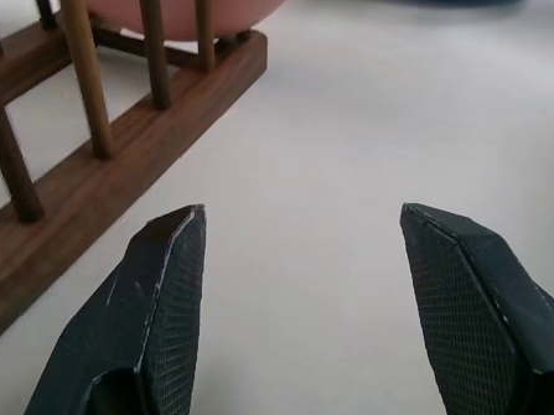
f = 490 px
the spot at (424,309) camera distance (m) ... 0.10
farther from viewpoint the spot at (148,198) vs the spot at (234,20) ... spot at (234,20)
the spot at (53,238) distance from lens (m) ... 0.16
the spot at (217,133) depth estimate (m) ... 0.24
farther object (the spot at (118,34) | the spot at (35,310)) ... spot at (118,34)
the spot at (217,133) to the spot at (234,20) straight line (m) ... 0.06
